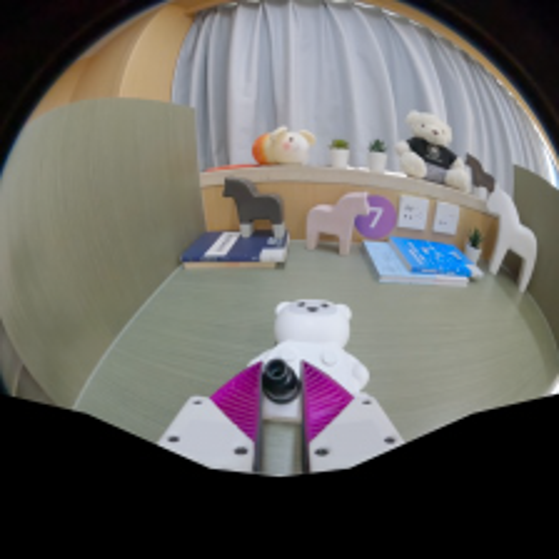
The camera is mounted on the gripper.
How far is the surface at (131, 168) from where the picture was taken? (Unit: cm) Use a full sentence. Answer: Along the camera's viewing axis, the surface at (131, 168) is 27.1 cm out.
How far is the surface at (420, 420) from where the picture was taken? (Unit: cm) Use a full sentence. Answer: Along the camera's viewing axis, the surface at (420, 420) is 15.5 cm out.
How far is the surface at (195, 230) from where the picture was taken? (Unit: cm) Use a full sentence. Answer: Along the camera's viewing axis, the surface at (195, 230) is 53.8 cm out.
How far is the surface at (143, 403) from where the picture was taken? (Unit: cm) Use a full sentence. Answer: Along the camera's viewing axis, the surface at (143, 403) is 18.6 cm out.
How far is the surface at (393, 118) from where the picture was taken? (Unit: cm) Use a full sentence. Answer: Along the camera's viewing axis, the surface at (393, 118) is 60.7 cm out.
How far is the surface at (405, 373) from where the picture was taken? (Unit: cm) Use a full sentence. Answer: Along the camera's viewing axis, the surface at (405, 373) is 21.5 cm out.
